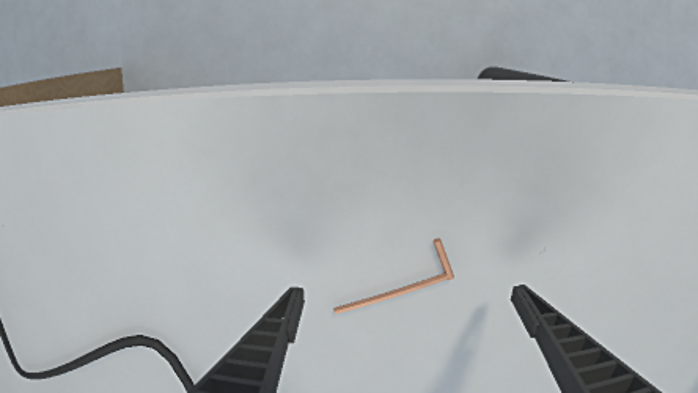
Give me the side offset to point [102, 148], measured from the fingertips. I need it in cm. It comes to 12.6 cm left.
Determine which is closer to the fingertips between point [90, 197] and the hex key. My pick is the hex key.
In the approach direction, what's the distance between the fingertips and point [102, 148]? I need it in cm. Roughly 1.7 cm.
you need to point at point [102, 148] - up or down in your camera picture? Nudge it up.
